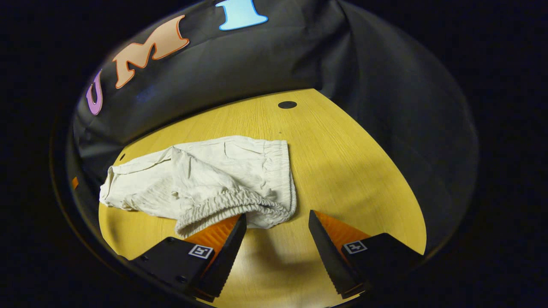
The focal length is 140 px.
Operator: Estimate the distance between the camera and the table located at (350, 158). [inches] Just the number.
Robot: 7.6
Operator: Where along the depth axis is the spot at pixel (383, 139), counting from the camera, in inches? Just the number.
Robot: 15.0
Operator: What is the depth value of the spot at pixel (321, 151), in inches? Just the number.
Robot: 8.3
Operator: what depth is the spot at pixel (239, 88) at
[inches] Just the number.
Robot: 14.9
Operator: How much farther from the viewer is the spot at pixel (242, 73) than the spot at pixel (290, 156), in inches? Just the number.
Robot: 4.9
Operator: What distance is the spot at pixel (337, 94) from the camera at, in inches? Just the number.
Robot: 16.6
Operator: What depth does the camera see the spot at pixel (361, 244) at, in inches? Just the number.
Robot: 2.2
